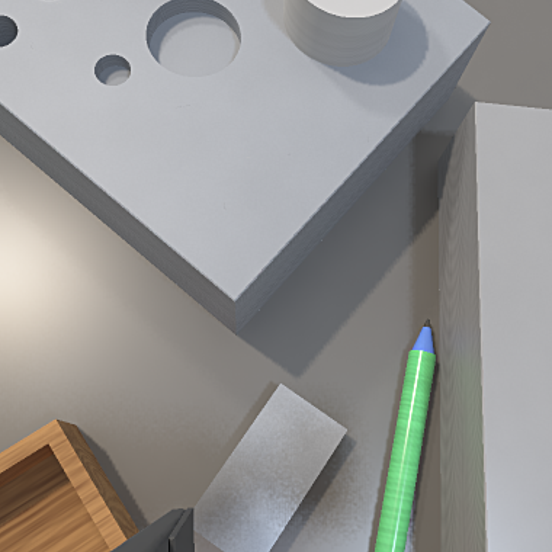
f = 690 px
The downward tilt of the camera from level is 74 deg.
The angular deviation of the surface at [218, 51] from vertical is 90 deg.
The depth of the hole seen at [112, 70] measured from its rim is 0.3 inches.
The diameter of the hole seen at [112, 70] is 0.5 inches.
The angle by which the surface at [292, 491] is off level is 0 deg.
